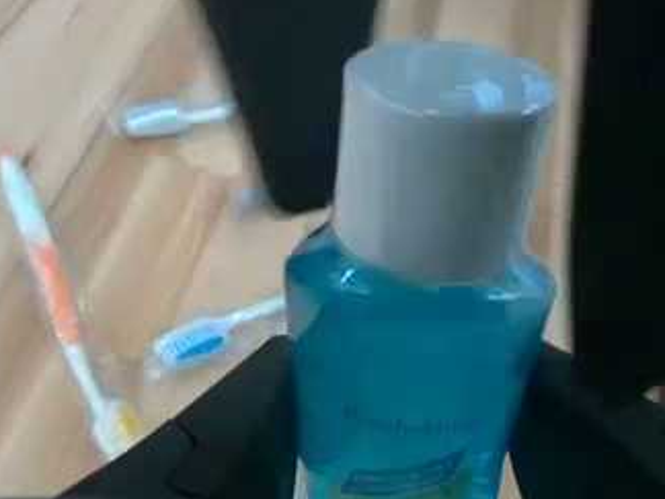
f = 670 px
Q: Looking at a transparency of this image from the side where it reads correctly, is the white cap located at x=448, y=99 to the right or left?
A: right
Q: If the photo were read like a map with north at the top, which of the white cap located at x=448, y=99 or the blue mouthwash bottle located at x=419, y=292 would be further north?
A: the white cap
